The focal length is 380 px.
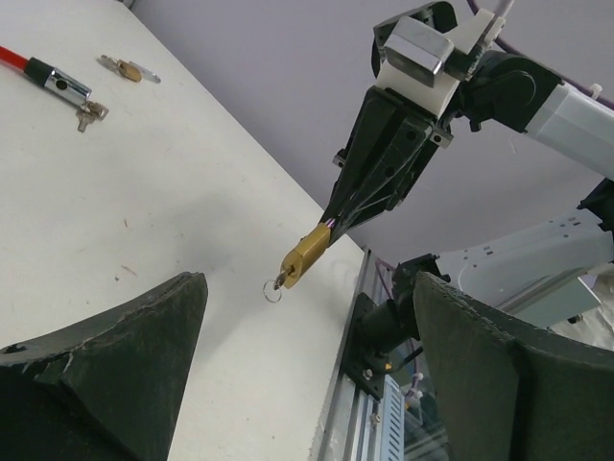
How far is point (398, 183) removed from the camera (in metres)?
0.332

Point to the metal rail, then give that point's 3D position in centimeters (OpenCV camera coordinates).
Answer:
(350, 384), at (5.3, 18.3, 45.7)

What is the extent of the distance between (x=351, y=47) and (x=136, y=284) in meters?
0.605

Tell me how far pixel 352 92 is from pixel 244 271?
46.6cm

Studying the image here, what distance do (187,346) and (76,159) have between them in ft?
1.079

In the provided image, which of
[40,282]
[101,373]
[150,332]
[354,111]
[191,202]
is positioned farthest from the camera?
[354,111]

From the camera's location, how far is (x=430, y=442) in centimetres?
49.6

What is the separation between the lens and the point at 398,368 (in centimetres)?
54.1

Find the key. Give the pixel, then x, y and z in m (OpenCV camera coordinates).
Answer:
(279, 279), at (-0.022, 0.035, 0.292)

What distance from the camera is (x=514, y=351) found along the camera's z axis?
7.4cm

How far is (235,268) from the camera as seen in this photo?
0.443m

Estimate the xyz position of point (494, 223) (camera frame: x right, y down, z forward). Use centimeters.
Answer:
(37.8, -2.2, 75.7)

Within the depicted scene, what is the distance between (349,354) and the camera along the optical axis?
0.483 m

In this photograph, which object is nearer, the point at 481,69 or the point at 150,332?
the point at 150,332

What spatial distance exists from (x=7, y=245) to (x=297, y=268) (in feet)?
0.691

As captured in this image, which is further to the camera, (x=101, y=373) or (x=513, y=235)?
(x=513, y=235)

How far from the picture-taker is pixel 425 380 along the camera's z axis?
593 mm

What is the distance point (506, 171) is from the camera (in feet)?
2.347

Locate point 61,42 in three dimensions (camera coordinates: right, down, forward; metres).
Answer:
(-0.326, -0.254, 0.493)
